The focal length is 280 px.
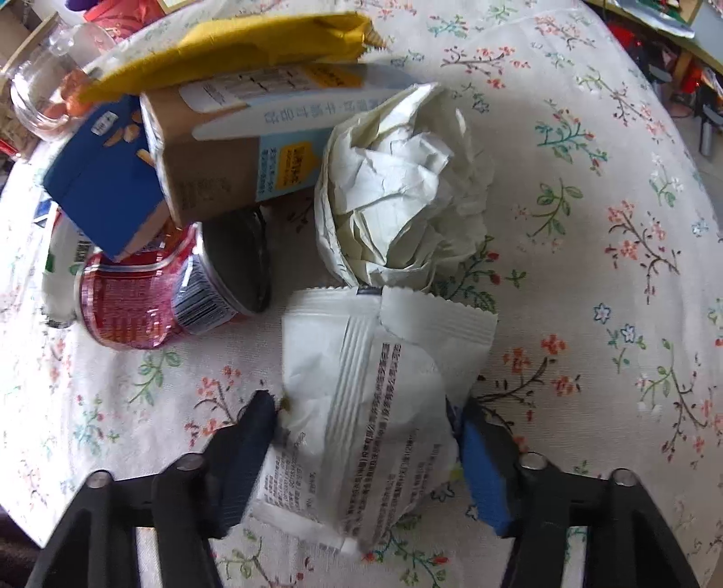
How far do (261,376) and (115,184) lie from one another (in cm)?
11.0

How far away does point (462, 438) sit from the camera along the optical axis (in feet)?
0.307

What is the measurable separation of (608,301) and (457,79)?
0.174 m

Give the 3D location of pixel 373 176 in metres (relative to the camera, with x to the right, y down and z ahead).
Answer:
(0.004, -0.036, 0.084)

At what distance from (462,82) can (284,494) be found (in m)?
0.254

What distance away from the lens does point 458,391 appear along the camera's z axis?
94 mm

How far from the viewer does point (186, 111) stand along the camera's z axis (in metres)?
0.066

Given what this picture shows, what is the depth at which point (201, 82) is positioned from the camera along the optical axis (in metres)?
0.074

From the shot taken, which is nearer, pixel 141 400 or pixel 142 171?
pixel 142 171

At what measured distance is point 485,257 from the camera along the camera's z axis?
0.136 m

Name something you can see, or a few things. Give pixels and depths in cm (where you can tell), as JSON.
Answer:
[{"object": "carton", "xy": [235, 154], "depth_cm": 7.3}, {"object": "white wrapper", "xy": [379, 399], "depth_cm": 8.8}, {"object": "red can", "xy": [148, 294]}]

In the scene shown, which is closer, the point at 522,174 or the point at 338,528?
the point at 338,528

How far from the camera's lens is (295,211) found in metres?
0.149

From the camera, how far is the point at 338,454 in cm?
8.7

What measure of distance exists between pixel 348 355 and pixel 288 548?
107 mm

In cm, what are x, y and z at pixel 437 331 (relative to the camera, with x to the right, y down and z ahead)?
(2.4, 0.9, 9.1)

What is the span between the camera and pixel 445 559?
0.101 m

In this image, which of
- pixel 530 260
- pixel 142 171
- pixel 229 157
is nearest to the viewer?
pixel 229 157
